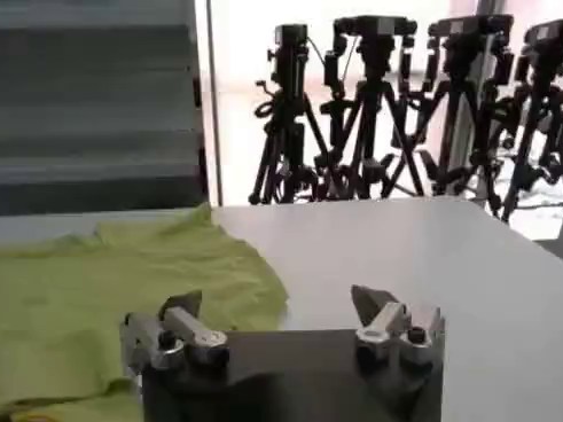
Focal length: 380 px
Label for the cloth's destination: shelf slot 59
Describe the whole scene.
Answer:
A pale tabletop has a crumpled yellow-green cloth spread over its left side, while the right side is mostly bare. A dark gripper with metallic jaws shows at the bottom edge. Behind the table, black equipment on tripod-like stands is silhouetted against a bright background, with grey horizontal panels to the left.
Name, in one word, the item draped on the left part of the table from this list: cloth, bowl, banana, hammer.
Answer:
Cloth
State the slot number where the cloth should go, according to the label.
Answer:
Slot 59
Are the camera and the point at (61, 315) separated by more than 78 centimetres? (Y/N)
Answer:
N.
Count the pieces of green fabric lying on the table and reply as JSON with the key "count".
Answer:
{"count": 1}
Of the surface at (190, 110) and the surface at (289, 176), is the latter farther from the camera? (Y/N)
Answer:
N.
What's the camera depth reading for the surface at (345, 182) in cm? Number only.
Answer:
123.2
